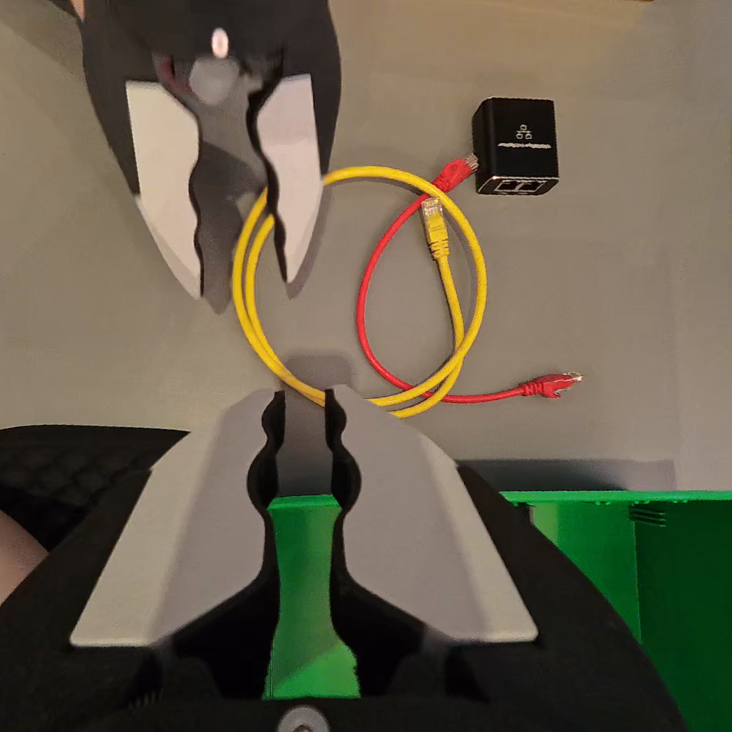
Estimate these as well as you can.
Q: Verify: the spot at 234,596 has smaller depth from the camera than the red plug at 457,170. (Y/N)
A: Y.
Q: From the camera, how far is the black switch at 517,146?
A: Looks like 345 millimeters.
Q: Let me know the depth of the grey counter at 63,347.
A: Looks like 270 millimeters.
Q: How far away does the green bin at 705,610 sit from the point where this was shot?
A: Somewhere near 290 millimeters.
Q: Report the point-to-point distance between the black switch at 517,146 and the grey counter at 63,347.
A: roughly 331 millimeters
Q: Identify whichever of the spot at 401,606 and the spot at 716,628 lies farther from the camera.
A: The spot at 716,628 sits farther back.
